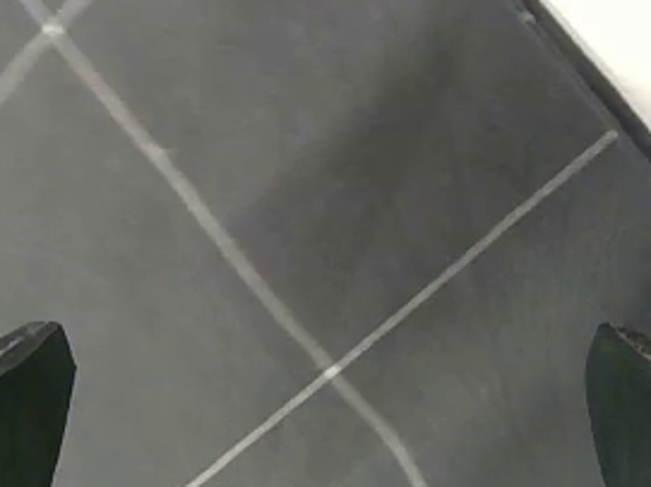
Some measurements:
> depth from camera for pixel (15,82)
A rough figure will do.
21 centimeters from the camera.
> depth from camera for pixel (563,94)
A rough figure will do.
17 centimeters from the camera.
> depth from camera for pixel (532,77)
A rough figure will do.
17 centimeters from the camera.
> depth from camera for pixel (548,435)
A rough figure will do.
18 centimeters from the camera.
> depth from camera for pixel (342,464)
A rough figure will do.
20 centimeters from the camera.
